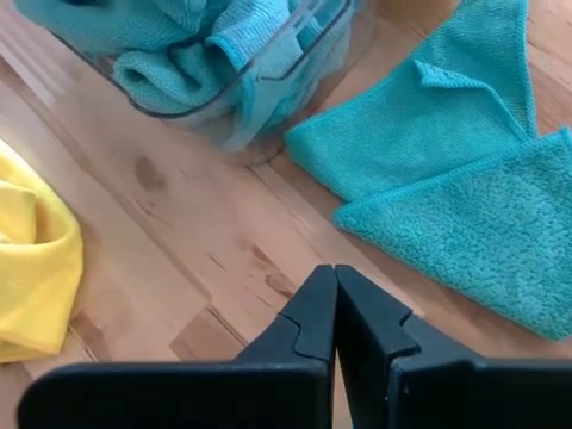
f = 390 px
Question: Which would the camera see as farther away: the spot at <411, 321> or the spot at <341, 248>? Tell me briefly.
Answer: The spot at <341, 248> is further away.

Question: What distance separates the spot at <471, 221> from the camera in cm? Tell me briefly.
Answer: Roughly 22.2 cm from the viewpoint.

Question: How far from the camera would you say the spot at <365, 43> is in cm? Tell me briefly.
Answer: Looks like 27.2 cm.

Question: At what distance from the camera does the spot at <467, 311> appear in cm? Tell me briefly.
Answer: That's 22.4 cm.

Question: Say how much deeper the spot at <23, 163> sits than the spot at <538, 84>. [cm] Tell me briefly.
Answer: About 6.1 cm.

